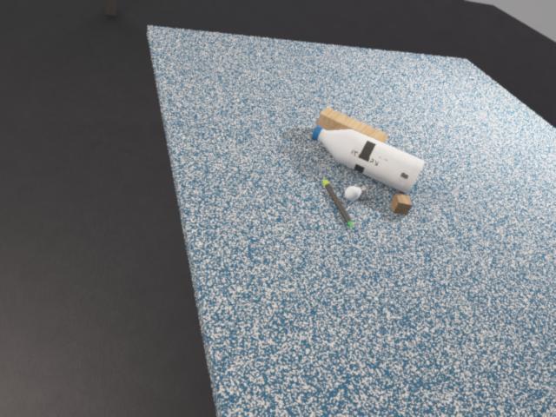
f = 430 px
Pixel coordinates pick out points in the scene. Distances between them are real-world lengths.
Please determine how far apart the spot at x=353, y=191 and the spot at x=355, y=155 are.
around 88 millimeters
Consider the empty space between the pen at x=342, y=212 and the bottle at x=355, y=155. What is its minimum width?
around 63 millimeters
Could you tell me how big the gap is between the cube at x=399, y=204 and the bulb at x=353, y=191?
around 53 millimeters
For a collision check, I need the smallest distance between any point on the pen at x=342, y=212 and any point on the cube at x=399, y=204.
around 98 millimeters
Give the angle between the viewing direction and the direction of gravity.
around 49 deg
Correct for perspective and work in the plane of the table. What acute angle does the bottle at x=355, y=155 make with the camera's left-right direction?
around 26 deg
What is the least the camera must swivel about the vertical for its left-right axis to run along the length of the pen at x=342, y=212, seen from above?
around 71 deg
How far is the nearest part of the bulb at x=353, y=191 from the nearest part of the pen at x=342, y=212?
around 16 millimeters
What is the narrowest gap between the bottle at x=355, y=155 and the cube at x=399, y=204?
around 20 millimeters
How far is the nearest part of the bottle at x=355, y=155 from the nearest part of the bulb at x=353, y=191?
around 44 millimeters
